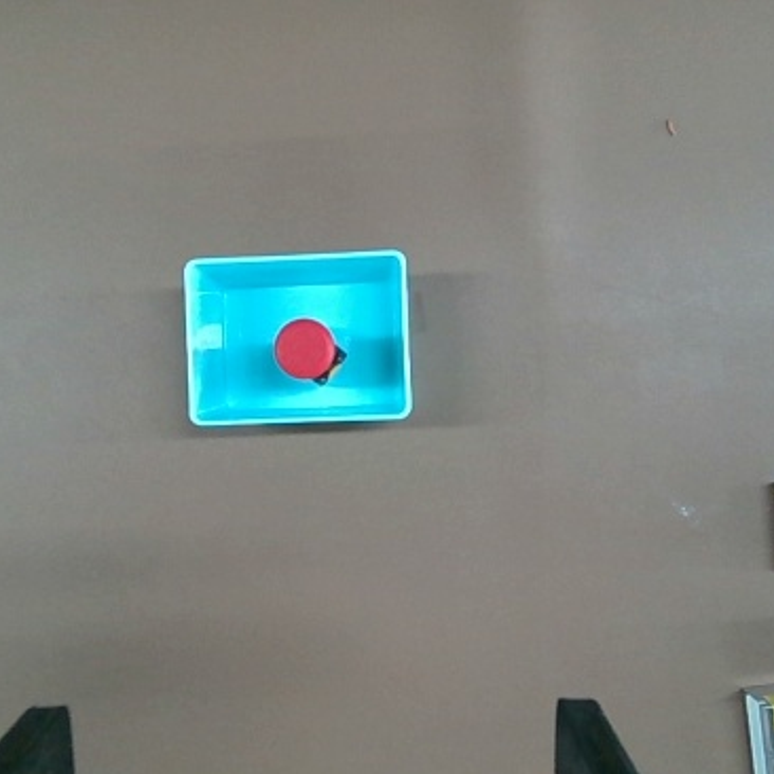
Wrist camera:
The button seen at (303, 345) to the box seen at (381, 278), how far?
Options: 4 inches | 1 inch | 2 inches | 6 inches
4 inches
Would the button seen at (303, 345) make it through a 0.9 inches-wide passage?
Options: No | Yes
No
